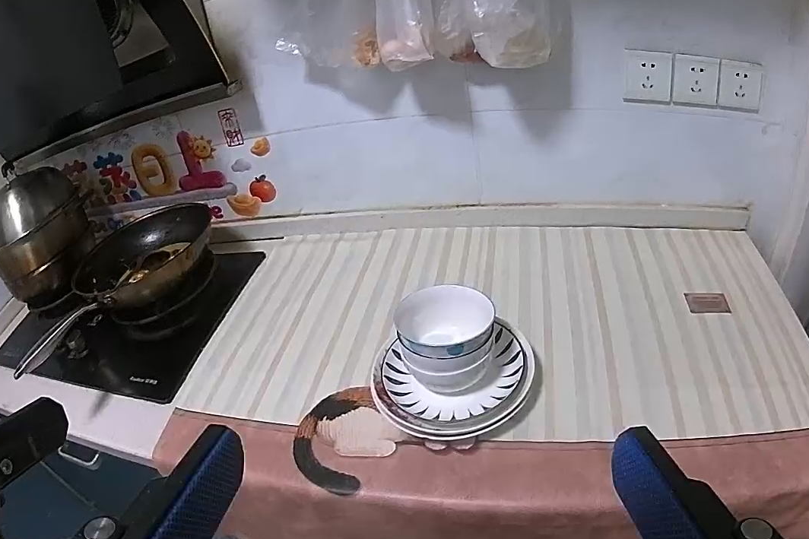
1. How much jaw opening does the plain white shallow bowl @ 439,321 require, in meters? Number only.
0.12
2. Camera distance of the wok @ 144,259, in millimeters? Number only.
842
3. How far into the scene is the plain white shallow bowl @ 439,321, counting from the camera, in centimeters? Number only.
58
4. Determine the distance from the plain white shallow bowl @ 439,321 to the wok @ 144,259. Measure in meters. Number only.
0.66
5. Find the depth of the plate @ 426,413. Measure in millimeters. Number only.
548
